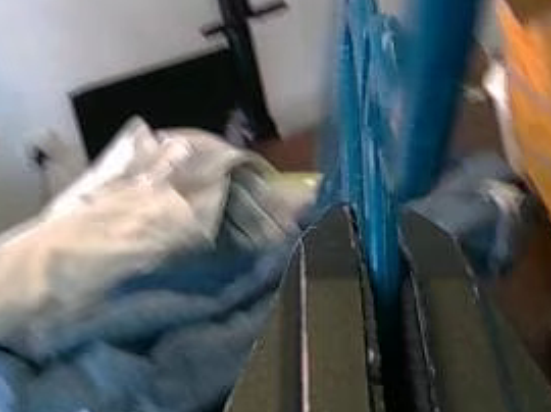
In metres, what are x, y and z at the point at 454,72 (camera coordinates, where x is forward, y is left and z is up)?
(0.063, -0.014, 0.011)

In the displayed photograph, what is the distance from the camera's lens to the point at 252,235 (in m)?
0.605

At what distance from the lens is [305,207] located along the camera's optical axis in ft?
1.954

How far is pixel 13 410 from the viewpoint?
435 mm

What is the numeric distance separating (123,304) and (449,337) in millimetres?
410

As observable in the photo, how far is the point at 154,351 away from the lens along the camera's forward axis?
0.450 meters

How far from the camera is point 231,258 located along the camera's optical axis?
506mm

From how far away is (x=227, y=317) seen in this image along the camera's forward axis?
18.19 inches

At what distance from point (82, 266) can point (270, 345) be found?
485mm

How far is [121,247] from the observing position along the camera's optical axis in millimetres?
562

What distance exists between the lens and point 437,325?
8.0 centimetres

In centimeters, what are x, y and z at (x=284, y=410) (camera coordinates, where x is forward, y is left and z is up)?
(7.4, -0.1, -1.8)

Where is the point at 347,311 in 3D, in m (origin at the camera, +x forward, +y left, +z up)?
(0.082, -0.007, -0.010)

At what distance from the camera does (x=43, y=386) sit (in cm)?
43.9
